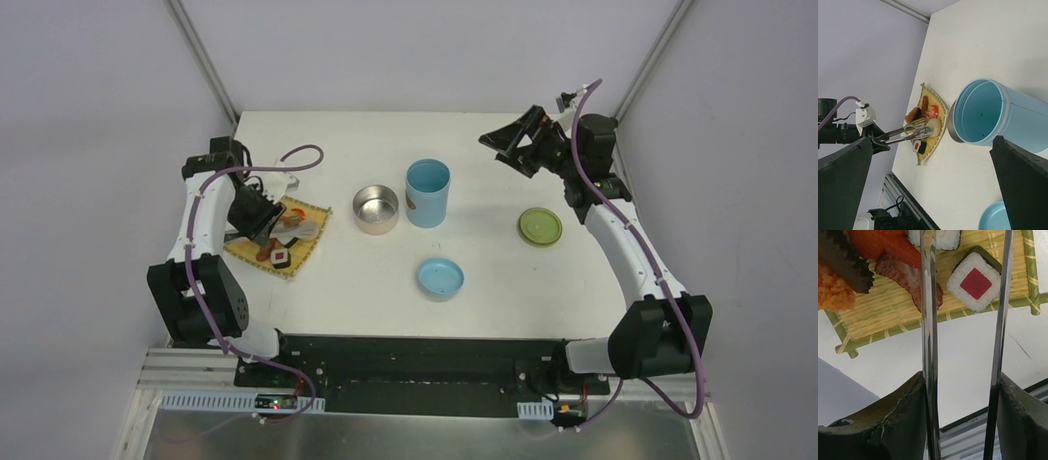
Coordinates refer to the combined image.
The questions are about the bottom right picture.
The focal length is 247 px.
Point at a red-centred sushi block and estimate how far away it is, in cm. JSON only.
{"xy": [975, 282], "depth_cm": 20.6}
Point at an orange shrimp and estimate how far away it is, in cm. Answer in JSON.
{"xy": [820, 282], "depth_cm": 20.3}
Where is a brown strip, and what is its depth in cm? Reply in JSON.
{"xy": [905, 273], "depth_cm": 22.0}
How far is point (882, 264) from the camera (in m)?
0.214
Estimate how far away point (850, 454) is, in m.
0.050
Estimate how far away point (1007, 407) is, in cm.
10.5
